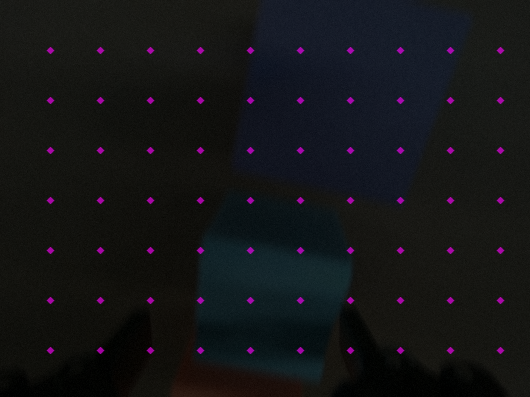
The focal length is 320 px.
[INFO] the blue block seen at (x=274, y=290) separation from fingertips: 5 centimeters.
